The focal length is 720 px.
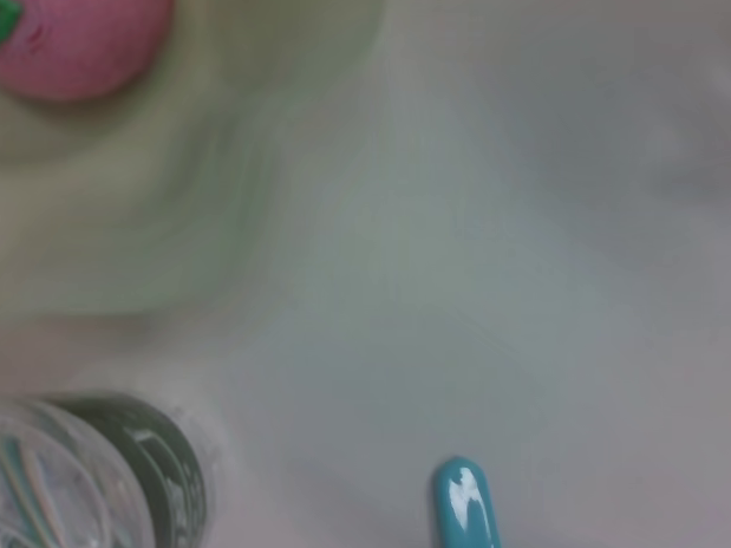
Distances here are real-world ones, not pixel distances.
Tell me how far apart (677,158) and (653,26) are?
4.4 centimetres

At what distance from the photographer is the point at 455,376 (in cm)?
21.6

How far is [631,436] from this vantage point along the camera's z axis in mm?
216

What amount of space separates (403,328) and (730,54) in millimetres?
139

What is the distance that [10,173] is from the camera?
0.217 meters

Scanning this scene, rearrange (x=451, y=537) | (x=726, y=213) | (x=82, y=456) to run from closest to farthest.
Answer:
1. (x=82, y=456)
2. (x=451, y=537)
3. (x=726, y=213)

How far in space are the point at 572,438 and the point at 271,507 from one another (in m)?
0.091

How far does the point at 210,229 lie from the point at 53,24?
2.72 inches

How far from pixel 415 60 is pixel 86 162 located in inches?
4.18

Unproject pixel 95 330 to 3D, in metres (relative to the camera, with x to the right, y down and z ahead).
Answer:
(-0.079, 0.017, 0.212)

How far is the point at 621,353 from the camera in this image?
0.719 ft

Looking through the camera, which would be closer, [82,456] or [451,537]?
[82,456]

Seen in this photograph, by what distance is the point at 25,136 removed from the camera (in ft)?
0.716

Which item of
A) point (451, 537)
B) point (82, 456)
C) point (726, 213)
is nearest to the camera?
point (82, 456)

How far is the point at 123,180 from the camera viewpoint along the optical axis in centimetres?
21.8

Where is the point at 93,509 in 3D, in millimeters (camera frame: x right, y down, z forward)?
(-44, 38, 117)

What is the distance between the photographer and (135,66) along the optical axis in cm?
20.1

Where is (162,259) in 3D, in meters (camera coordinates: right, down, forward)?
(-0.061, -0.004, 0.216)

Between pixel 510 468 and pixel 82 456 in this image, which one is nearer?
pixel 82 456

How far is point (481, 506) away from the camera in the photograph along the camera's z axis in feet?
0.675

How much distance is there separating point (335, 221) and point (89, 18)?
0.283 feet

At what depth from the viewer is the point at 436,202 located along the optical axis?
0.223 m

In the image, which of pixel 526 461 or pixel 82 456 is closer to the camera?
pixel 82 456
